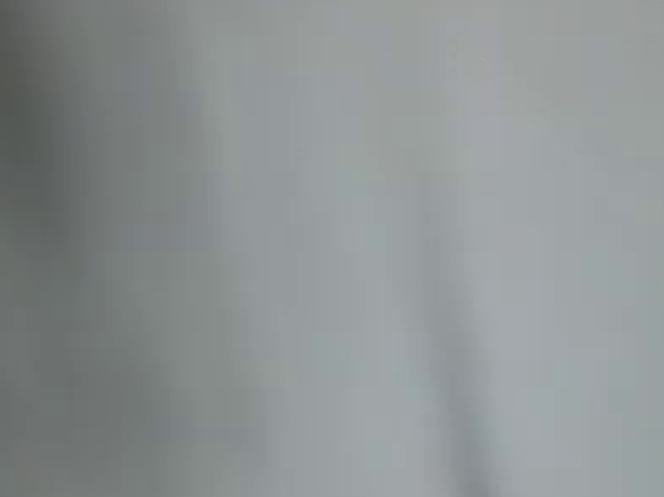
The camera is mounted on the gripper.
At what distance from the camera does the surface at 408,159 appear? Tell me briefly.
The surface at 408,159 is at a depth of 17.1 centimetres.
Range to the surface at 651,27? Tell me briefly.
The depth of the surface at 651,27 is 17.4 centimetres.
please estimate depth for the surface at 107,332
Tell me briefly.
From the viewpoint of this photo, the surface at 107,332 is 16.8 centimetres away.
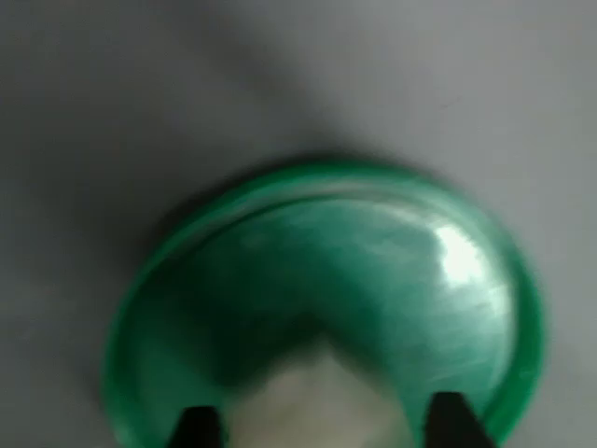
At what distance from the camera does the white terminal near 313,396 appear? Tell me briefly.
The white terminal near 313,396 is at a depth of 11.0 centimetres.
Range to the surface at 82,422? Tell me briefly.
The depth of the surface at 82,422 is 12.2 centimetres.
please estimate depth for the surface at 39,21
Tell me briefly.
From the viewpoint of this photo, the surface at 39,21 is 8.9 centimetres away.
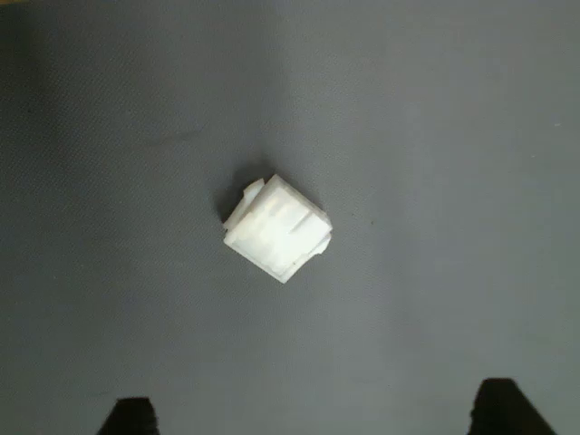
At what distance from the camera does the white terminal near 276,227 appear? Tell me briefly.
The white terminal near 276,227 is at a depth of 16.7 centimetres.
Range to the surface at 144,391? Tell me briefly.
The depth of the surface at 144,391 is 19.9 centimetres.
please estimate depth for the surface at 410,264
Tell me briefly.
From the viewpoint of this photo, the surface at 410,264 is 19.4 centimetres away.
